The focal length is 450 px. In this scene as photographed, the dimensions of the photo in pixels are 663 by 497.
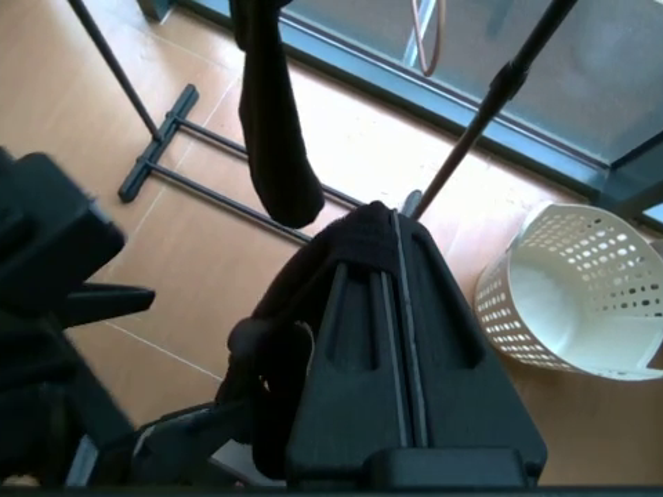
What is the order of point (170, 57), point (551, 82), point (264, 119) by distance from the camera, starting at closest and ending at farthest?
point (264, 119) → point (551, 82) → point (170, 57)

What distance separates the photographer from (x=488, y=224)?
53.86 inches

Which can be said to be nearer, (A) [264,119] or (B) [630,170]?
(A) [264,119]

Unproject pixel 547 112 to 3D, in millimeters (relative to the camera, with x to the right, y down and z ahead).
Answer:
(641, -402, 1284)

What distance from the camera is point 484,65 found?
4.071ft

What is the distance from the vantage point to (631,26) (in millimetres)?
939

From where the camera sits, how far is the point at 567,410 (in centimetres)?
125.0

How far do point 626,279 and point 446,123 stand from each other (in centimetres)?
68.4

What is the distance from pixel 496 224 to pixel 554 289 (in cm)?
25.9

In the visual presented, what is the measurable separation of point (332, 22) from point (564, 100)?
2.398 feet

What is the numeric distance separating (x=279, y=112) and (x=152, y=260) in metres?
0.953

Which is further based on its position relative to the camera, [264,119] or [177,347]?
[177,347]

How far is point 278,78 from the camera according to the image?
1.395 feet

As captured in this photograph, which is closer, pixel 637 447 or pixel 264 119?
pixel 264 119

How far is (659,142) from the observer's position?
3.730 ft

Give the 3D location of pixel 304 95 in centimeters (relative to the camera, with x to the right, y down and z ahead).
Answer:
(-8.3, -48.9, 143.9)

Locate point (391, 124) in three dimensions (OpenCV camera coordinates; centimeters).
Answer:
(19.7, -39.8, 143.3)

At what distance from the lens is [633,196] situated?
1.158m

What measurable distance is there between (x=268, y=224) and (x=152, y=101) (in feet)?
1.789

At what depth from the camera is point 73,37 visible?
1.456 metres

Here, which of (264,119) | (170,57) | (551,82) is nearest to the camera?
(264,119)

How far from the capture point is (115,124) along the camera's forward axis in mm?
1383

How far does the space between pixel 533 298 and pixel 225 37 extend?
50.46 inches
